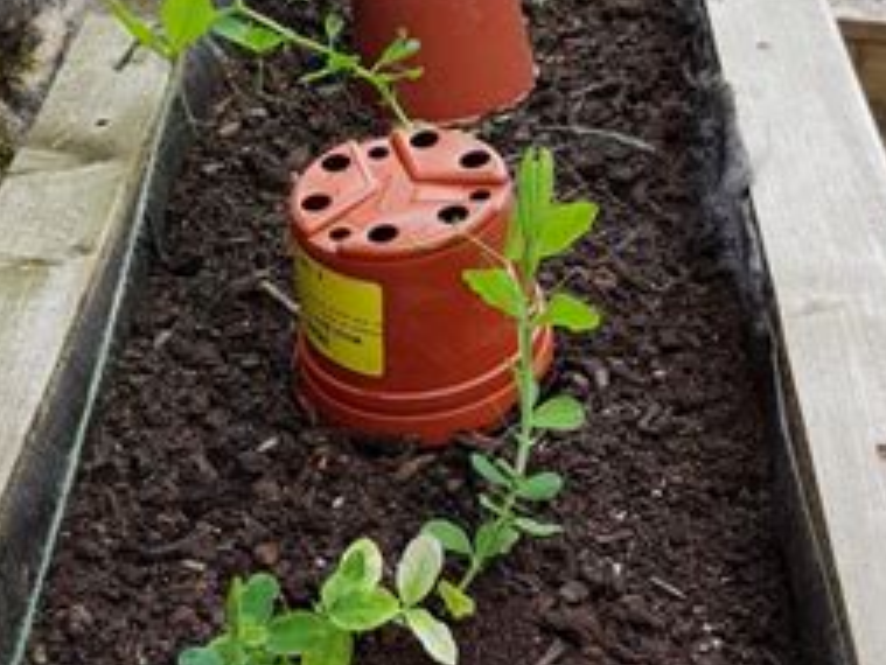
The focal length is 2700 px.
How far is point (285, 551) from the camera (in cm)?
117.3
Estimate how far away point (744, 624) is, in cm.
111.9
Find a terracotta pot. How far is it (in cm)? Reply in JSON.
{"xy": [404, 285], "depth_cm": 117.4}
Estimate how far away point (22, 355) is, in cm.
120.3
